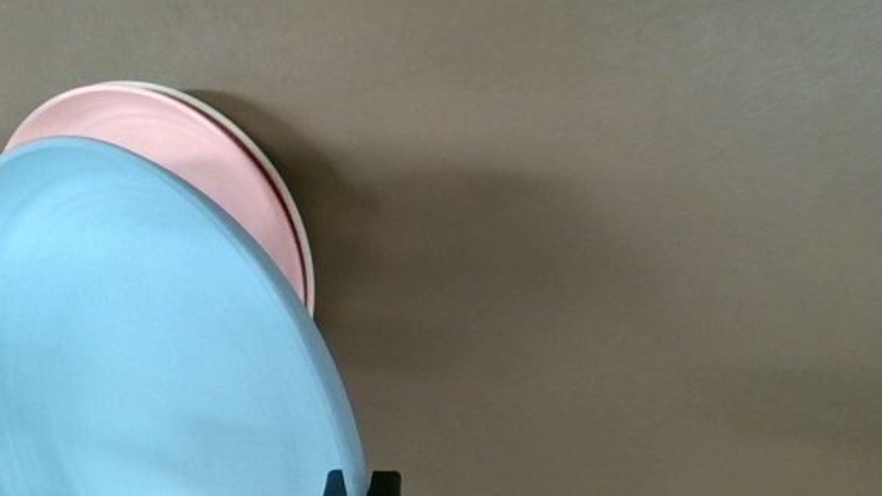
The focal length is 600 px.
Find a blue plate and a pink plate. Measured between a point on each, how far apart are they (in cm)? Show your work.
Blue plate: at (141, 408), depth ≈ 20.5 cm
Pink plate: at (147, 122), depth ≈ 29.0 cm
Difference in the image plane ≈ 12.7 cm
Depth difference = 29.0 − 20.5 = 8.5 cm
Distance = √(difference in the image plane² + depth difference²) = √(12.7² + 8.5²) = 15.3 cm
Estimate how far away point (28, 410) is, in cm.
22.4
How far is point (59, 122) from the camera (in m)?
0.298
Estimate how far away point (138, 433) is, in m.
0.208
